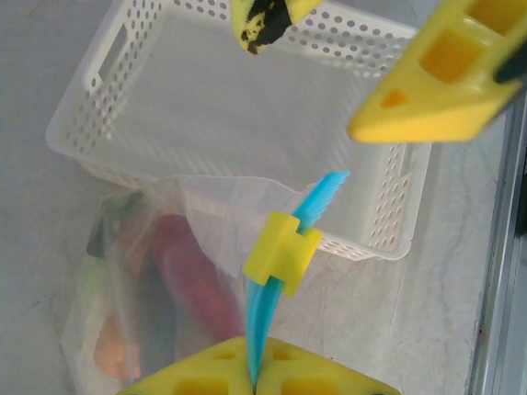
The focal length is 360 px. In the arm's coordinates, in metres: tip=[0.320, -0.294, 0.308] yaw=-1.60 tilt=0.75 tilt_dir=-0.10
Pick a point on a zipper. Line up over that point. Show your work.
Zipper: pixel (262, 312)
Going straight down, the gripper lands at: (233, 337)
Error right in the image ≈ -0.001 m
Error up in the image ≈ 0.010 m
Image right, in the arm's axes = (cos(yaw), sin(yaw)) = (cos(-1.60), sin(-1.60)) = (-0.029, -1.000)
Image up, in the arm's axes = (-sin(yaw), cos(yaw)) = (1.000, -0.029)
Move = error right × image right + error up × image up = -0.001 × (-0.029, -1.000) + 0.010 × (1.000, -0.029) = (0.010, 0.001) m
Goal = tip + move = (0.320, -0.294) + (0.010, 0.001) = (0.330, -0.293) m
Length of the move = √(0.010² + 0.001²) = 0.010 m
Lined up already (within 0.02 m)? 0.010 < 0.02, so yes
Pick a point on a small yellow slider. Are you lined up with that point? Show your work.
Small yellow slider: pixel (280, 253)
Going straight down, the gripper lands at: (233, 337)
Error right in the image ≈ 0.002 m
Error up in the image ≈ 0.020 m
Image right, in the arm's axes = (cos(yaw), sin(yaw)) = (cos(-1.60), sin(-1.60)) = (-0.029, -1.000)
Image up, in the arm's axes = (-sin(yaw), cos(yaw)) = (1.000, -0.029)
Move = error right × image right + error up × image up = 0.002 × (-0.029, -1.000) + 0.020 × (1.000, -0.029) = (0.020, -0.003) m
Goal = tip + move = (0.320, -0.294) + (0.020, -0.003) = (0.340, -0.297) m
Length of the move = √(0.020² + (-0.003)²) = 0.02022 m
Lined up (within 0.02 m)? 0.02022 ≥ 0.02, so no
